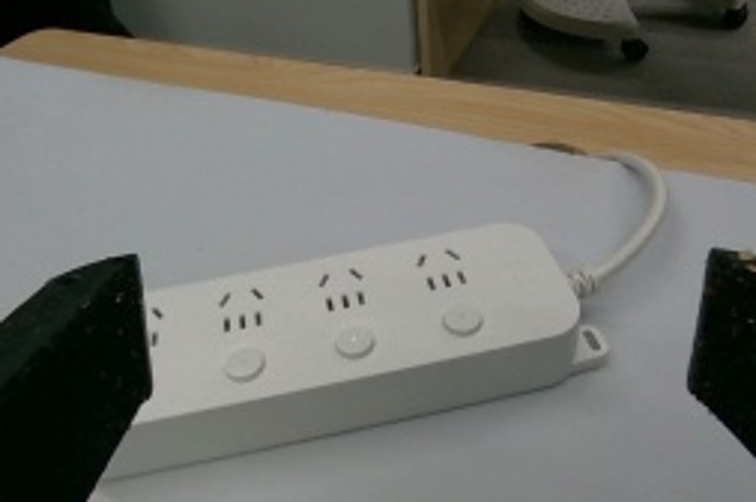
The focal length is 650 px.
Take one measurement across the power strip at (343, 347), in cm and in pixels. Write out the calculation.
Real span ≈ 7.3 cm
Endpoints: (325, 257), (359, 424)
Span in pixels = √((359 - 325)² + (424 - 257)²) = 170 px
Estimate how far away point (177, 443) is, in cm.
24.1
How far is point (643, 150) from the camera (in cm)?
40.5
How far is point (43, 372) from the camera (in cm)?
6.8
